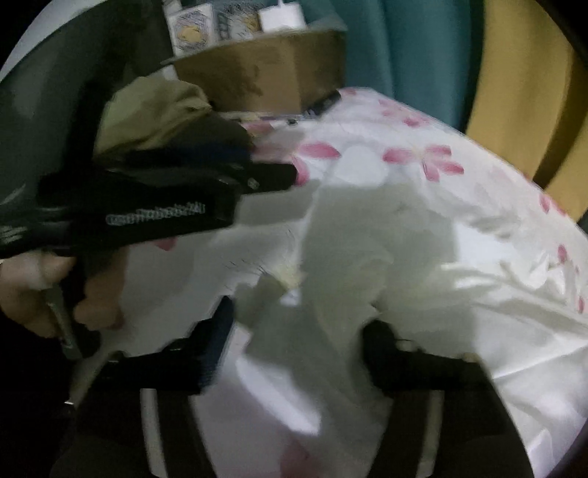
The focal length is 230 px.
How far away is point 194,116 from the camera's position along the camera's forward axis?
7.92 inches

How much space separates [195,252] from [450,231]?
8.63 inches

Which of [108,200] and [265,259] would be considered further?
[265,259]

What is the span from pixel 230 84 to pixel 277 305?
333mm

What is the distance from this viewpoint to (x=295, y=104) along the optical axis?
0.275 meters

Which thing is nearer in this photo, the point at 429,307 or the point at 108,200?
the point at 108,200

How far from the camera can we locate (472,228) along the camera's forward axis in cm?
15.6

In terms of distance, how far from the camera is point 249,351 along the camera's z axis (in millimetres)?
131

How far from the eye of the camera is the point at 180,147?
141mm

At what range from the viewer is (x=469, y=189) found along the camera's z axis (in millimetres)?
183

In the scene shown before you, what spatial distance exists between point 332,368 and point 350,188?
5.98 inches

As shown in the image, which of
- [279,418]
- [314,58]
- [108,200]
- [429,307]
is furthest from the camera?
[314,58]

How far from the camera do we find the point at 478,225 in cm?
15.7

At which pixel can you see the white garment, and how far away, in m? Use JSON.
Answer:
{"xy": [368, 265], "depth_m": 0.153}

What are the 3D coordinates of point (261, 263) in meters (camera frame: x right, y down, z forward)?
(-0.023, 0.014, 0.168)

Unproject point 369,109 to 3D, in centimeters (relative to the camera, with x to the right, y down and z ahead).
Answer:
(11.9, -21.0, 29.2)

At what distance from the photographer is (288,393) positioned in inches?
4.42

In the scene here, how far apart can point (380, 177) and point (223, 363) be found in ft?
0.686
